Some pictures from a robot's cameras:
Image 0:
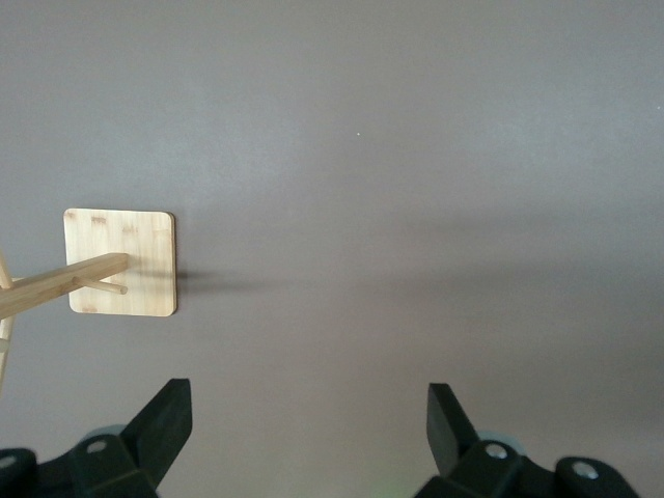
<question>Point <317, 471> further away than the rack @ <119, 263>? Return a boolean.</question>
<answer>true</answer>
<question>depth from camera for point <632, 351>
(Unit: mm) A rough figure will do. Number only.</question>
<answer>633</answer>
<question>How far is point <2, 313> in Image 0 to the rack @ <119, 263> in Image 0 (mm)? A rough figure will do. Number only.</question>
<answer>217</answer>
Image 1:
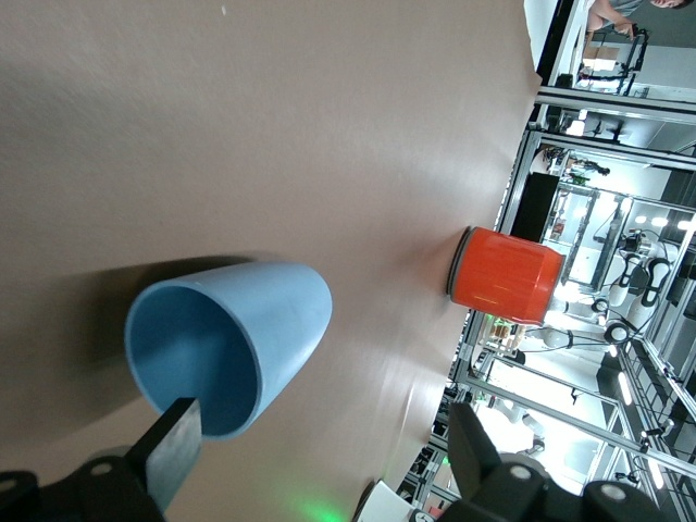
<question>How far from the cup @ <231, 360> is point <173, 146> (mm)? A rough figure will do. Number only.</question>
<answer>120</answer>
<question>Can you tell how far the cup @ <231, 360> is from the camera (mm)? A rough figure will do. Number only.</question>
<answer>241</answer>
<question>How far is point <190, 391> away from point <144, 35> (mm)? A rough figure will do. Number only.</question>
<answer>167</answer>
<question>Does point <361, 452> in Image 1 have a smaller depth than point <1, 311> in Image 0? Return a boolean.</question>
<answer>false</answer>
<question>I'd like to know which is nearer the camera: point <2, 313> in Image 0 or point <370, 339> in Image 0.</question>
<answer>point <2, 313> in Image 0</answer>
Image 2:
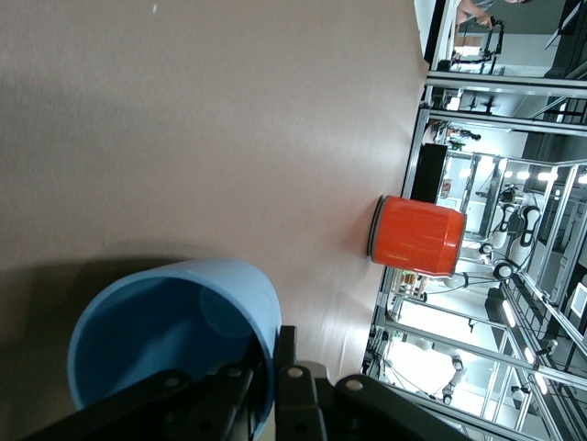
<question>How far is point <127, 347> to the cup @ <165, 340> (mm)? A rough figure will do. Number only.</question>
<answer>27</answer>
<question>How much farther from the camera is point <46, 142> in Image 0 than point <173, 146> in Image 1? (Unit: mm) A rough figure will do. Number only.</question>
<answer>386</answer>
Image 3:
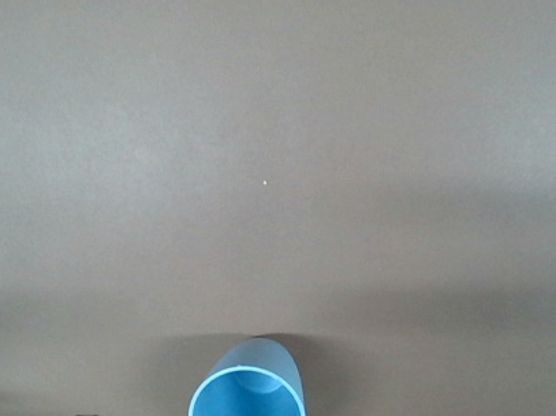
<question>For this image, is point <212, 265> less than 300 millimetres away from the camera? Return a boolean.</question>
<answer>false</answer>
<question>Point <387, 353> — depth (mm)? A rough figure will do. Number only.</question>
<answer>442</answer>
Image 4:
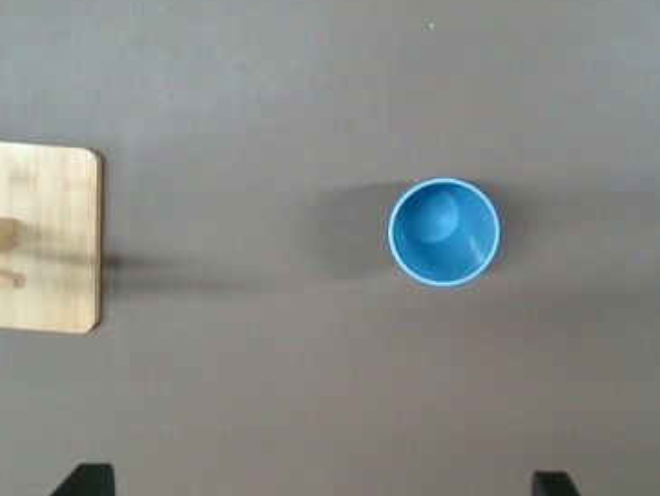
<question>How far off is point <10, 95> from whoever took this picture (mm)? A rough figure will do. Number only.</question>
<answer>603</answer>
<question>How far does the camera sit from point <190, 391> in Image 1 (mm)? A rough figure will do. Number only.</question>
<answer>220</answer>
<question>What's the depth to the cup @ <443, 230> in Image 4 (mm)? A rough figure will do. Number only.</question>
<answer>605</answer>
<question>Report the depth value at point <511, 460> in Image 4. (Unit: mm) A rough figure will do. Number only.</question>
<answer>642</answer>
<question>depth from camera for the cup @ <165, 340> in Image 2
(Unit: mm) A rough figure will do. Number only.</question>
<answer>193</answer>
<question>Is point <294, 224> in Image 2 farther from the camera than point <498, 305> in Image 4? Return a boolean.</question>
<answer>false</answer>
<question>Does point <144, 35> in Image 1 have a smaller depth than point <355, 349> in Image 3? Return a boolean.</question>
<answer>true</answer>
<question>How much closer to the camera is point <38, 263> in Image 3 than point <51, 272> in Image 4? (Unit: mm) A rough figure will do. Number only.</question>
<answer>163</answer>
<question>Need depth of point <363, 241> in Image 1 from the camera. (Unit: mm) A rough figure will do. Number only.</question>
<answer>434</answer>
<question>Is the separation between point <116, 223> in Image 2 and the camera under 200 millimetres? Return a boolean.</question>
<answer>true</answer>
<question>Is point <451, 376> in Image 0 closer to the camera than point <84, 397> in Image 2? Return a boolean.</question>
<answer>false</answer>
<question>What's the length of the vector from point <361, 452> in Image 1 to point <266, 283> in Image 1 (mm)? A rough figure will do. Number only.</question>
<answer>557</answer>
